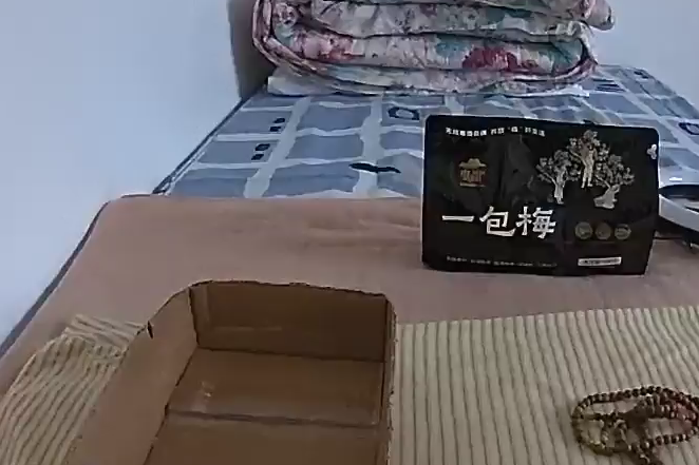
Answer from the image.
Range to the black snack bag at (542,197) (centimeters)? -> Looks like 61.5cm.
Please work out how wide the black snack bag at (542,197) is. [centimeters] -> About 14.9cm, judging by the image.
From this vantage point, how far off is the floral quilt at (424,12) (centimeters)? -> The floral quilt at (424,12) sits about 124.3cm away.
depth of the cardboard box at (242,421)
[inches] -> 17.4in, roughly.
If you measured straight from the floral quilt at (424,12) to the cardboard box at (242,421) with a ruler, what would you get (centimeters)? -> That's roughly 105.6cm.
